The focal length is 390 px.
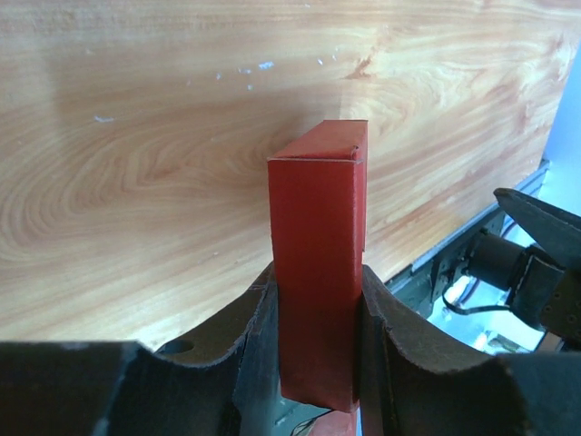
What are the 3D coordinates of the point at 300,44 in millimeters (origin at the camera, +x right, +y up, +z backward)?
(6, 88, -201)

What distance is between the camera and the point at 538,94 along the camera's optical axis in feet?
1.620

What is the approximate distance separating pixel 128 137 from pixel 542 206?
7.55 inches

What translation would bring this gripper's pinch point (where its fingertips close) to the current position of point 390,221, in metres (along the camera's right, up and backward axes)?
(0.077, 0.016, -0.190)

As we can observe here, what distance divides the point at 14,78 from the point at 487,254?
19.01 inches

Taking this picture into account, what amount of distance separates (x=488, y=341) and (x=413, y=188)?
2.354ft

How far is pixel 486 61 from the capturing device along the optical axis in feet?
1.153

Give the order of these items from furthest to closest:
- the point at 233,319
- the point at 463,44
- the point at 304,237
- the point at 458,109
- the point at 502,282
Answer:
the point at 502,282 → the point at 458,109 → the point at 463,44 → the point at 304,237 → the point at 233,319

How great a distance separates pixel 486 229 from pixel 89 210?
485mm

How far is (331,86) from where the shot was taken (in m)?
0.228

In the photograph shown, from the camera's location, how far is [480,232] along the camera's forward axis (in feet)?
1.619

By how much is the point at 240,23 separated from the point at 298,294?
4.93 inches

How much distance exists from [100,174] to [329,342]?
110 mm

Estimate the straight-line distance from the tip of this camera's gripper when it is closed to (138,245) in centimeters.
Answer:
8.7

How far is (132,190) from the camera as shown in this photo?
0.560 ft

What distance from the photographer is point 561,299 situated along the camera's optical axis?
221 mm

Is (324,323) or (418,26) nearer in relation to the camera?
(324,323)

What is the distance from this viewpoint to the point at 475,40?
1.056 ft

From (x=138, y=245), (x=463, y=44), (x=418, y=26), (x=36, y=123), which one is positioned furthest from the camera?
(x=463, y=44)

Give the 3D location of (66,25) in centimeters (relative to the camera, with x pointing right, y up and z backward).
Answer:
(-7.3, 6.3, -13.4)

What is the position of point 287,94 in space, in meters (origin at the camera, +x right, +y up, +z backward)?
(-0.001, 0.065, -0.207)

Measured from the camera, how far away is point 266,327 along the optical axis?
8.5 centimetres

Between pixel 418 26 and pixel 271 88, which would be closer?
pixel 271 88

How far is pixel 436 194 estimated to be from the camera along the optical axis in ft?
1.261

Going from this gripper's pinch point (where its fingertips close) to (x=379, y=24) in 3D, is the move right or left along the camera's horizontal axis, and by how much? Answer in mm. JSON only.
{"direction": "right", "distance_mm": 43}

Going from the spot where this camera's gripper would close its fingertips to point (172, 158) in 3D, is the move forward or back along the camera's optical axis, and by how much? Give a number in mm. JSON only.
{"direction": "forward", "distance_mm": 29}

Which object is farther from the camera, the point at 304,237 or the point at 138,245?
the point at 138,245
